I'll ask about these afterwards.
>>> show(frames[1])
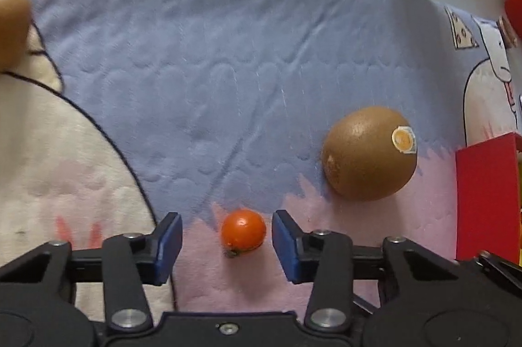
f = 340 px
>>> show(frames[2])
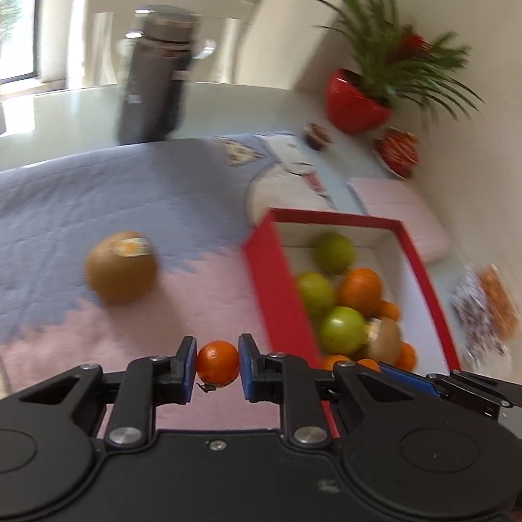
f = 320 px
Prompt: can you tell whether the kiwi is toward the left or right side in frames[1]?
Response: Right.

